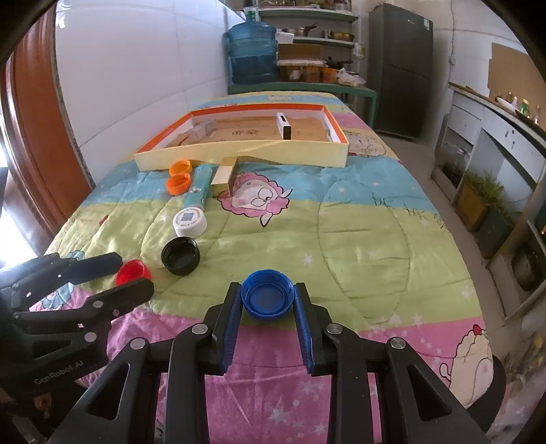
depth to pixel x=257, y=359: 105 millimetres
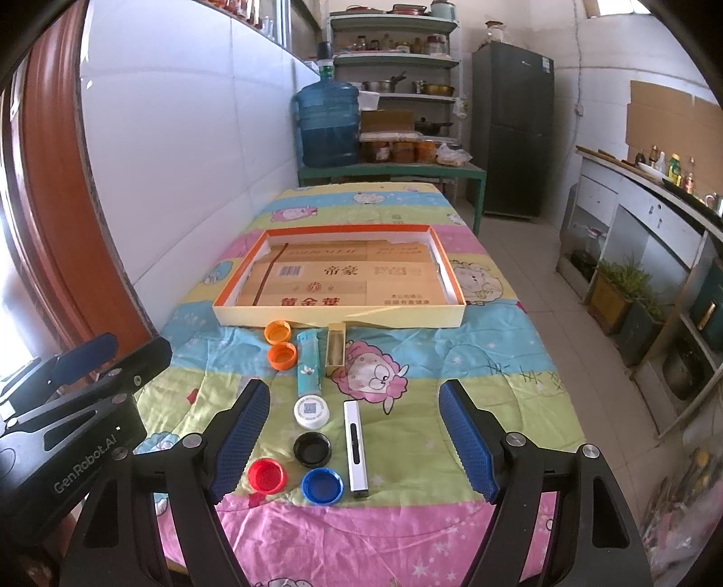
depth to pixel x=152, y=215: 311 millimetres
